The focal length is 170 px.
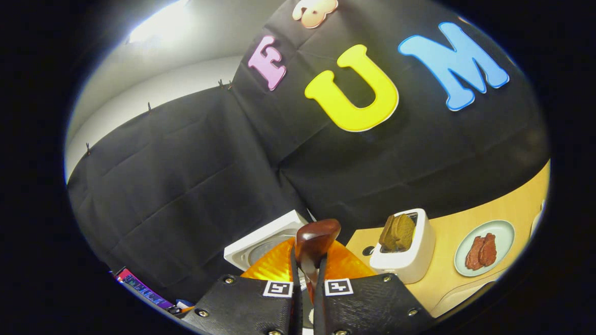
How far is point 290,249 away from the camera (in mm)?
108

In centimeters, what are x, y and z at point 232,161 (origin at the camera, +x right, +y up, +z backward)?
(-37.0, 4.0, -86.4)

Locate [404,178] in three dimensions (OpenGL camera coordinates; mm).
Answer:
(373, -44, -486)

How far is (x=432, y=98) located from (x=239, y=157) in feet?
2.94

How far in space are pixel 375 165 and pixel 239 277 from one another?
22.80 inches

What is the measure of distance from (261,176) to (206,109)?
64.3cm

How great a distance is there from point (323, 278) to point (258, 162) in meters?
0.77

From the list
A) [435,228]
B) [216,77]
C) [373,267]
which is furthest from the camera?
[216,77]

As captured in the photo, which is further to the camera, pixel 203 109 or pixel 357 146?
pixel 203 109

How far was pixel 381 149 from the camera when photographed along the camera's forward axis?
1.657ft

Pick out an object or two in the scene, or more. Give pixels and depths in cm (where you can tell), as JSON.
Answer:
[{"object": "wooden table", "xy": [453, 230]}, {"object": "pale plate", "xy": [503, 235]}, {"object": "spoon", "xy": [315, 238], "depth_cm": 8.8}, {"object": "cooker lid", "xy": [262, 245], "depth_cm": 29.9}, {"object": "white toaster", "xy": [409, 256], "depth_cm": 22.9}]

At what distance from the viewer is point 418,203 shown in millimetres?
478

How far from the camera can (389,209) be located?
1.872ft

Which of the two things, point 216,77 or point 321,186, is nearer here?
point 321,186

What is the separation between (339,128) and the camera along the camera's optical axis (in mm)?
572

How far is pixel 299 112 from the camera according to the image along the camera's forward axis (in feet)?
2.11

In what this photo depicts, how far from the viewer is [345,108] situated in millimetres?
519

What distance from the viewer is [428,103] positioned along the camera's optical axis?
322 mm
